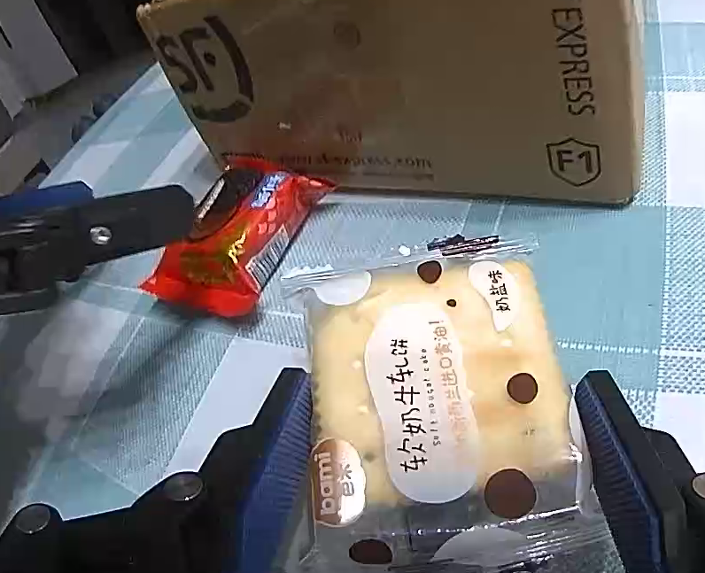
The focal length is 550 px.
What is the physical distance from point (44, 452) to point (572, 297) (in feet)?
0.758

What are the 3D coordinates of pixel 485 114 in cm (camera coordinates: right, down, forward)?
(4.2, -5.6, 16.6)

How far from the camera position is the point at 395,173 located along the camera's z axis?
0.209 metres

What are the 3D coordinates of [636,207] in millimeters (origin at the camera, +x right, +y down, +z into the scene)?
(98, -27, 170)

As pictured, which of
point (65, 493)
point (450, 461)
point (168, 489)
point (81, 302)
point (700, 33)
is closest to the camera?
point (168, 489)

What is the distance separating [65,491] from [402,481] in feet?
0.547

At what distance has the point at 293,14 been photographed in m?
0.168

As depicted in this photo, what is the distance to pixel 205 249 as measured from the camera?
0.670 feet

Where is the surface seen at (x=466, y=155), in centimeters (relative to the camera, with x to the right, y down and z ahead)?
(4.0, -4.6, 18.5)

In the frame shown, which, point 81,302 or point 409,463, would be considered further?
point 81,302

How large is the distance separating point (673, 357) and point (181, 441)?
0.165 metres

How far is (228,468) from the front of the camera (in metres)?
0.087

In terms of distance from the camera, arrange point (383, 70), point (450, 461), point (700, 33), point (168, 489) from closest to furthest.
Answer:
point (168, 489) < point (450, 461) < point (383, 70) < point (700, 33)

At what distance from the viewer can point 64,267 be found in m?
0.134

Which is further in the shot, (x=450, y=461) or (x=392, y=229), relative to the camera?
(x=392, y=229)

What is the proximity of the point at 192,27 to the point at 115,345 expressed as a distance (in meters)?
0.145

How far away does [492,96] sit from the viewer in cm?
15.8

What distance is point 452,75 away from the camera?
159mm

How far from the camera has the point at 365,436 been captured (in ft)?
0.361

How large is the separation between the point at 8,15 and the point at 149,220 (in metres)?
3.376

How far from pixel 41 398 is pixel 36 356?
35 millimetres

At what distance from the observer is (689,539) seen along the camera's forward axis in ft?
0.201

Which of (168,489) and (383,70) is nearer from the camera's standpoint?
(168,489)
